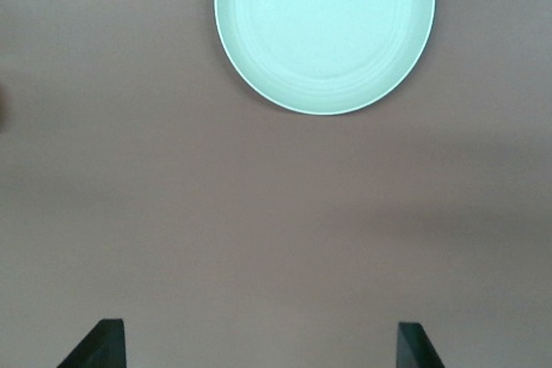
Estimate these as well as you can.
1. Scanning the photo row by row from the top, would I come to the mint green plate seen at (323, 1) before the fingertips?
yes
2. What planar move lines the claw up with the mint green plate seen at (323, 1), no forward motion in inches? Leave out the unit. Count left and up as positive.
[-1.7, 7.6]
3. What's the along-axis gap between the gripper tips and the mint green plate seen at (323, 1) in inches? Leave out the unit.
13.8
